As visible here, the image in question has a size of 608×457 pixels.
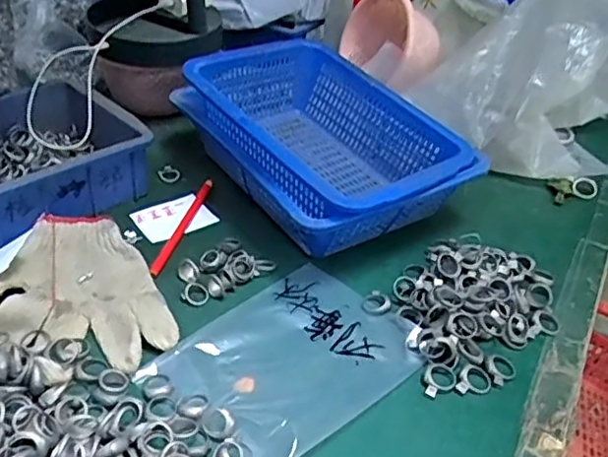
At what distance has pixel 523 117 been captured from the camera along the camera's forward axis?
2.569ft

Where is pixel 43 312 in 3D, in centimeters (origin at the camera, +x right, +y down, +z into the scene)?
(-20.4, 6.6, 48.0)

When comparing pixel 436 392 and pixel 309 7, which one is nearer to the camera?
pixel 436 392

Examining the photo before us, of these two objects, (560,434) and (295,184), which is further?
(295,184)

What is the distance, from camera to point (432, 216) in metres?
0.657

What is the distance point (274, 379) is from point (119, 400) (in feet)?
0.372

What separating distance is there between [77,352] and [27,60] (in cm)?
50.0

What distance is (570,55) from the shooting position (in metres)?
0.790

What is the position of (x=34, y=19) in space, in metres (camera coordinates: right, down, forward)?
(-0.344, -0.267, 0.784)

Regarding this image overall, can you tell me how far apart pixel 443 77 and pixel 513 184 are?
0.182m

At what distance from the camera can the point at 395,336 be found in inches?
20.22

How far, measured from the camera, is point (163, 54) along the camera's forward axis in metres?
0.756

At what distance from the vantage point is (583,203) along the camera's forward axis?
0.722 meters

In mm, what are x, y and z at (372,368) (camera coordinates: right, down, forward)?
(54, 111, 486)

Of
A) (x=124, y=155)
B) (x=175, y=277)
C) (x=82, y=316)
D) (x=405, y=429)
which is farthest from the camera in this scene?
(x=124, y=155)

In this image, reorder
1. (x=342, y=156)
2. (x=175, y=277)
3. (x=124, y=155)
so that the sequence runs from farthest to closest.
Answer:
1. (x=342, y=156)
2. (x=124, y=155)
3. (x=175, y=277)

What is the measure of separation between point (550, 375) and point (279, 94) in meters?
0.445

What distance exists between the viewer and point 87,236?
58.0 centimetres

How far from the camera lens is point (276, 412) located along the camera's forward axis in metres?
0.426

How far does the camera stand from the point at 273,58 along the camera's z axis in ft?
2.438

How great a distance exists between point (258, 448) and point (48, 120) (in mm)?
501

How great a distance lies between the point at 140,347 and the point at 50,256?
145 mm

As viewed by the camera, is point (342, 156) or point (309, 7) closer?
point (342, 156)
